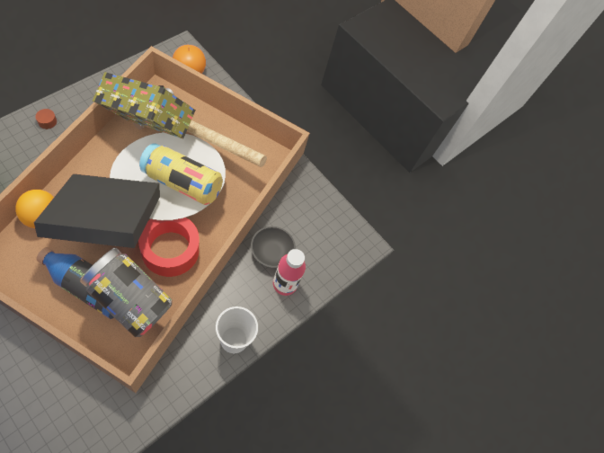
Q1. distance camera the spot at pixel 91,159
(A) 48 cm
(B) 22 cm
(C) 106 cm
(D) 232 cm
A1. C

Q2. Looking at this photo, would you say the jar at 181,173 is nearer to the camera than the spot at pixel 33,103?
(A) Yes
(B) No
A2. A

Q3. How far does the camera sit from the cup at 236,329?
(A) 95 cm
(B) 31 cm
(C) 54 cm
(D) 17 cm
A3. A

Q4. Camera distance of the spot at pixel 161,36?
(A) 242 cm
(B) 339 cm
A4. A

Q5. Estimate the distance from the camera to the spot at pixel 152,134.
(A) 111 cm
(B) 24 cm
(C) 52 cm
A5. A

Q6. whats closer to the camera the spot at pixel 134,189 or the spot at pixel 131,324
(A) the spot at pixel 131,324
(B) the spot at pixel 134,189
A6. A

